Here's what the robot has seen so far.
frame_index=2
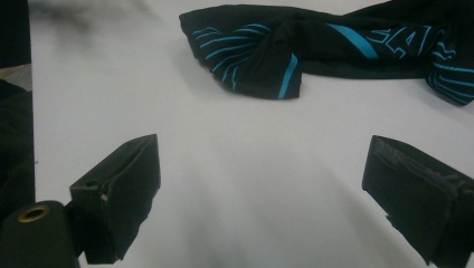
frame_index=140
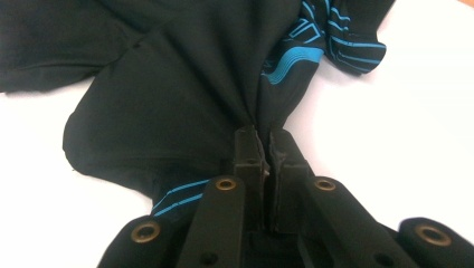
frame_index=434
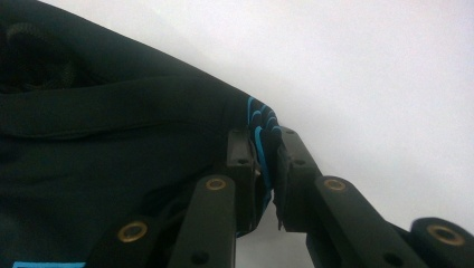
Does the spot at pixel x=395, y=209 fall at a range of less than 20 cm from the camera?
Yes
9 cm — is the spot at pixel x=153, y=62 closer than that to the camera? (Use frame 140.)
No
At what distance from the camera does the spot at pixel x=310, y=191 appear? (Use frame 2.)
~15.7 cm
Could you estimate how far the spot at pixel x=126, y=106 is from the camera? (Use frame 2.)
~21.1 cm
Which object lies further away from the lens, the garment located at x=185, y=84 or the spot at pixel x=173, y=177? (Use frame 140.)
The garment located at x=185, y=84
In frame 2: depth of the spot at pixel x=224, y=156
~17.6 cm
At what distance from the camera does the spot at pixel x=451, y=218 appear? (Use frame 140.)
~14.7 cm
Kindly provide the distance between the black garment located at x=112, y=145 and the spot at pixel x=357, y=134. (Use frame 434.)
~13.6 cm
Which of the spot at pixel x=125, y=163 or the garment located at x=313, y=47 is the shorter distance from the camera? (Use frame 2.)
The spot at pixel x=125, y=163
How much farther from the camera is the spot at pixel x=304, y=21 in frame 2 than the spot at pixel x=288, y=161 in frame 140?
14.7 cm
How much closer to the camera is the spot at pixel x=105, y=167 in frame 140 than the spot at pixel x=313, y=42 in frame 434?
3.5 cm
